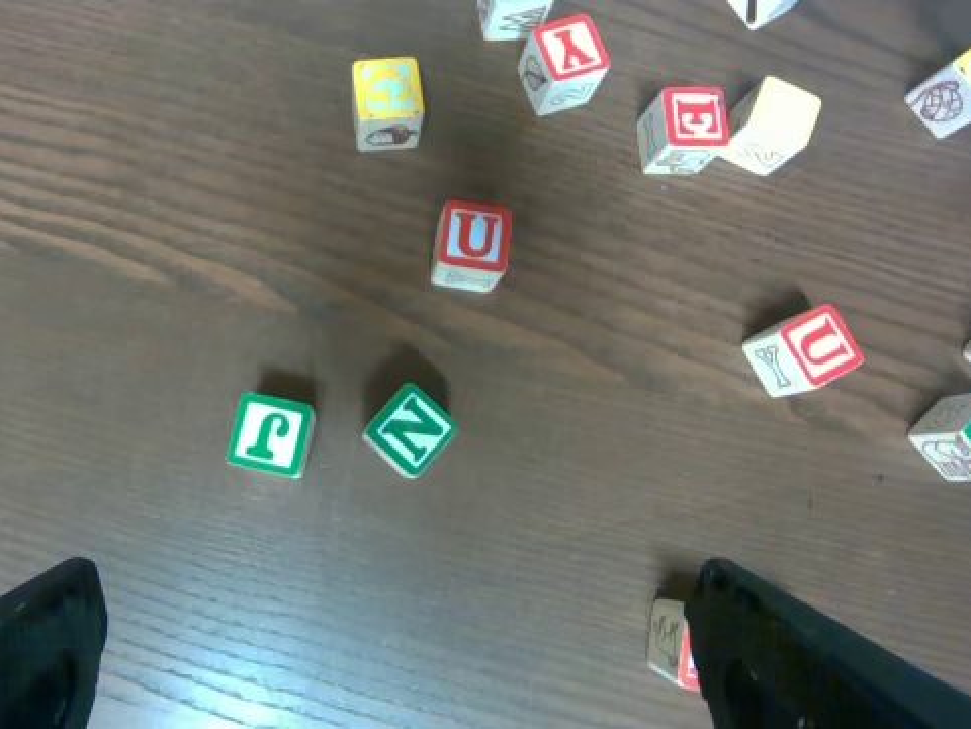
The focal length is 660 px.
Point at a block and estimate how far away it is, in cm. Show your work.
Pixel: (802, 353)
Opposite edges: (787, 321), (820, 386)
Span in the image = √((820 - 787)² + (386 - 321)²) = 73 px
True span ≈ 3.2 cm
Distance from the camera = focal length · true span / span in the image = 660 · 3.2 / 73 = 28.9 cm
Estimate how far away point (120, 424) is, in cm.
29.5
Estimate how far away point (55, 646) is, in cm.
8.6
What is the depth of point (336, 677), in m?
0.282
